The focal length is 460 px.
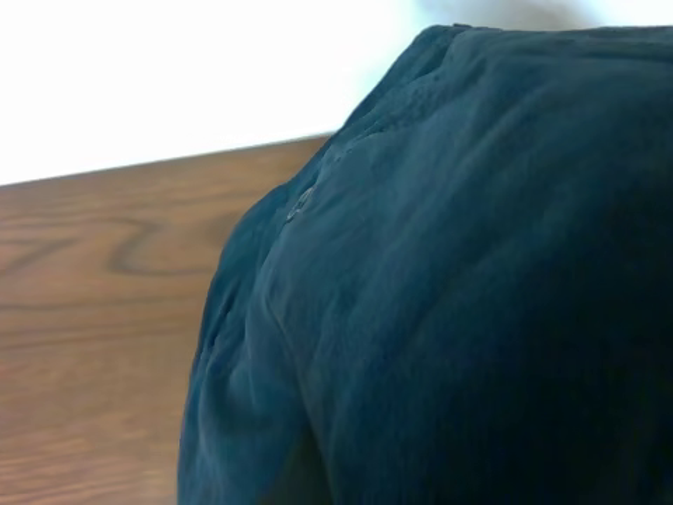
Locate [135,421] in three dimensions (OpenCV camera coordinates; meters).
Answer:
(-0.156, 0.132, 0.361)

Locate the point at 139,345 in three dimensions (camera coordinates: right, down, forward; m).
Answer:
(-0.160, 0.076, 0.380)

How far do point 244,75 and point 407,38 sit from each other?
12.4 centimetres

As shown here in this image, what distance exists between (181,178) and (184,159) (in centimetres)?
2.1

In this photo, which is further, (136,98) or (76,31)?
(136,98)

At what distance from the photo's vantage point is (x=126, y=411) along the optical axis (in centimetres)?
36.4

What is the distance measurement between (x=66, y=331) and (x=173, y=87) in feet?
0.721

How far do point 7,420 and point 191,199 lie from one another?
0.741 ft

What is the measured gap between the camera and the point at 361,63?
1.138 ft

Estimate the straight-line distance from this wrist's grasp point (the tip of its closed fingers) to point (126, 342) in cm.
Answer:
33.9

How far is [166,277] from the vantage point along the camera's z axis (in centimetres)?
39.7

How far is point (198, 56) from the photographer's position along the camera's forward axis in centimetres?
32.1

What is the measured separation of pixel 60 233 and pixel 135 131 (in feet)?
0.390

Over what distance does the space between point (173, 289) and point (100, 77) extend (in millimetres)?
170

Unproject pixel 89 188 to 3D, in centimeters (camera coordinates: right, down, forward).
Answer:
(-22.8, -5.9, 43.1)

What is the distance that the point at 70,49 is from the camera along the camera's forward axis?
0.302m

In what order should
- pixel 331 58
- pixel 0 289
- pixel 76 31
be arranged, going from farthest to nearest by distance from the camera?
pixel 0 289
pixel 331 58
pixel 76 31

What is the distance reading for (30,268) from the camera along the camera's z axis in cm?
41.0

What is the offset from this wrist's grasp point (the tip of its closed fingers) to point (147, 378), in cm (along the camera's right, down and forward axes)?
(-15.5, 6.6, 27.6)

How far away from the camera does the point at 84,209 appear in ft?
1.392

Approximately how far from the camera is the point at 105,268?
404 millimetres

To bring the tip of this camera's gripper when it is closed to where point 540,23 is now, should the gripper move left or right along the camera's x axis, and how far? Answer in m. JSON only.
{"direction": "right", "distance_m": 0.146}

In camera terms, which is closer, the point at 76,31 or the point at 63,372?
the point at 76,31

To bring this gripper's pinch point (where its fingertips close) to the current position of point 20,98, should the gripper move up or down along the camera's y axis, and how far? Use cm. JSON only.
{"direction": "up", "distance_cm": 14.6}

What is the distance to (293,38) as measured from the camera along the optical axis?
0.315 meters

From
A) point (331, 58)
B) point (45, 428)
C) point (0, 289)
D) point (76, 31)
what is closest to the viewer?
point (76, 31)
